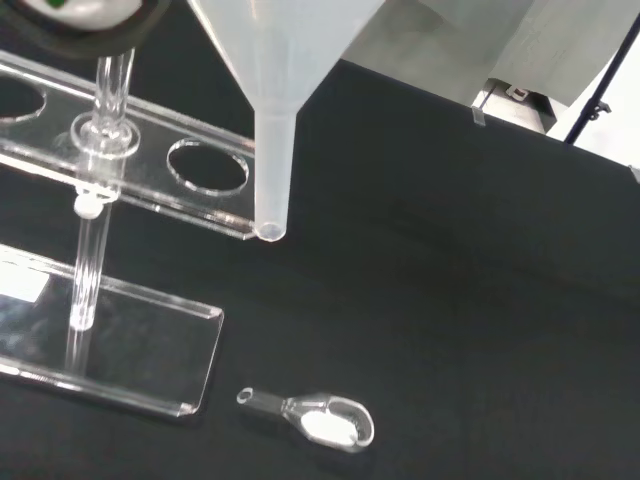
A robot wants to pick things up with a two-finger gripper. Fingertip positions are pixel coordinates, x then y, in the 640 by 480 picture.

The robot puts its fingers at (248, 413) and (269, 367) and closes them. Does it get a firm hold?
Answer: No

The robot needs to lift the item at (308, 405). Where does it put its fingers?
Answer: [[300, 438], [309, 391]]

